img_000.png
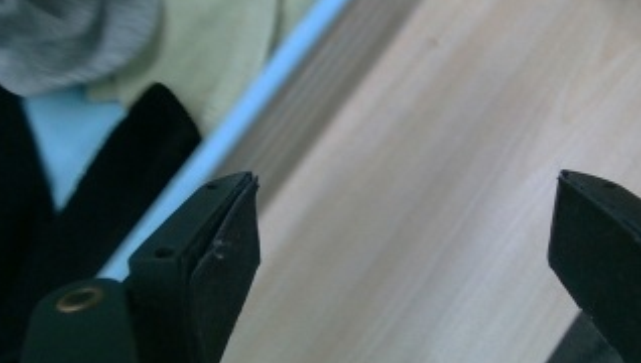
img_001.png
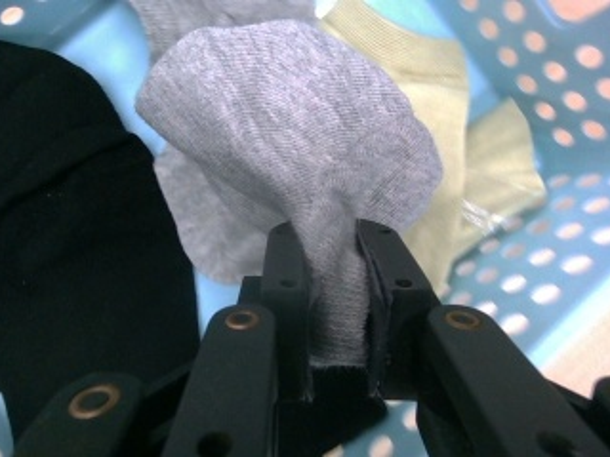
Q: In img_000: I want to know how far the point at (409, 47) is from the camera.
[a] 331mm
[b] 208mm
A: b
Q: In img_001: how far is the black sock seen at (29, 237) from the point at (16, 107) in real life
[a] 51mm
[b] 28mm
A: a
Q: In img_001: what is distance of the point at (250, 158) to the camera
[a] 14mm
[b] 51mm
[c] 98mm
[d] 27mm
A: c
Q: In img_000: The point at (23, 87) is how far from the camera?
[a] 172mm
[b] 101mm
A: a
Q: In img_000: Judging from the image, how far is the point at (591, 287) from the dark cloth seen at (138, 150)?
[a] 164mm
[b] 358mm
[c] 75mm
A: a
